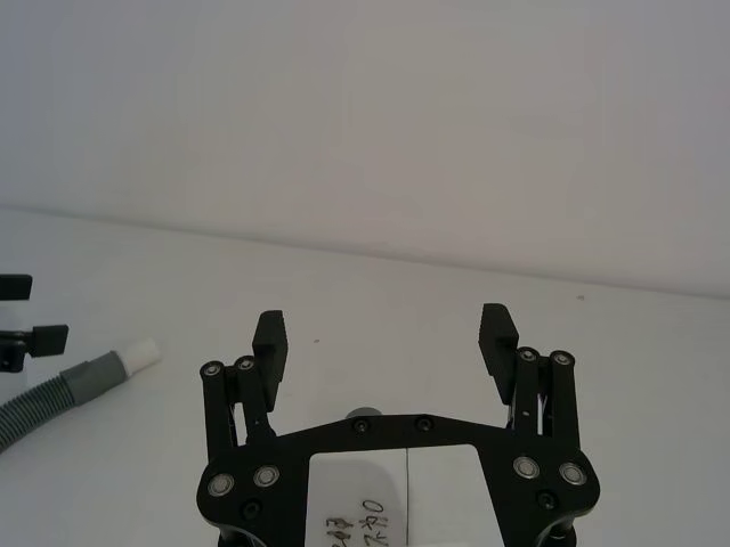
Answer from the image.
Are the camera and the surface at (x=356, y=212) less than 400mm apart? Reply YES or NO.
=> NO.
Which sits further from the lens, the surface at (x=106, y=80) or the surface at (x=462, y=340)?
=> The surface at (x=106, y=80).
what depth is the surface at (x=203, y=128) at
Report lengths in mm.
=> 559mm.
Estimate the distance from the camera to the surface at (x=228, y=149). Report lengths in mm.
=> 567mm.
Tell me the distance between the camera and the surface at (x=54, y=483). Report lengths in mm.
=> 336mm.
Is the surface at (x=581, y=75) more distant from the camera than 650mm? Reply YES or NO.
=> NO.
